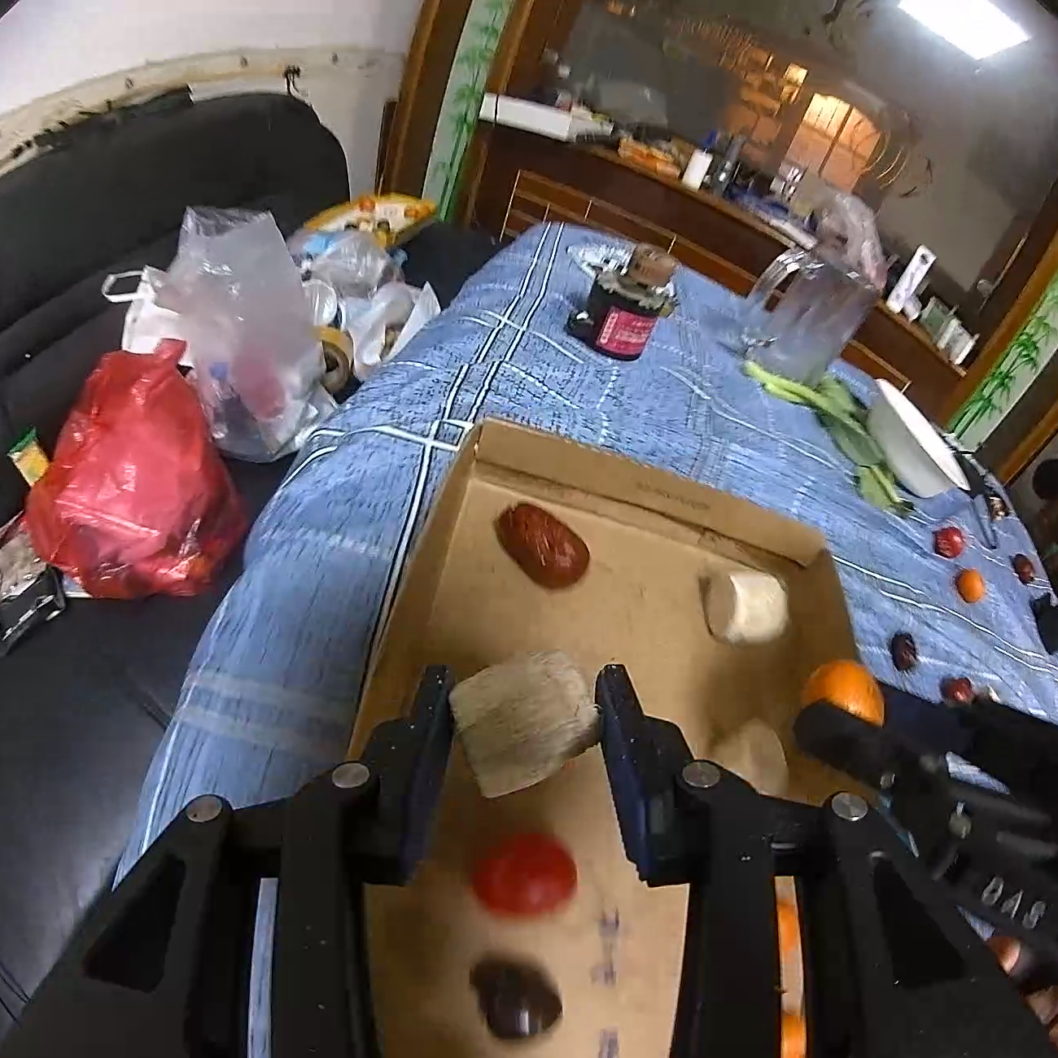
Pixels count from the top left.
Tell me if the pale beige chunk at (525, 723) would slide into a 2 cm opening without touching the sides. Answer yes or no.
no
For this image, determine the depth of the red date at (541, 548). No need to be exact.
21 cm
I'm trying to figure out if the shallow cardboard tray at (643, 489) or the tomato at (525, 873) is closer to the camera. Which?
the tomato
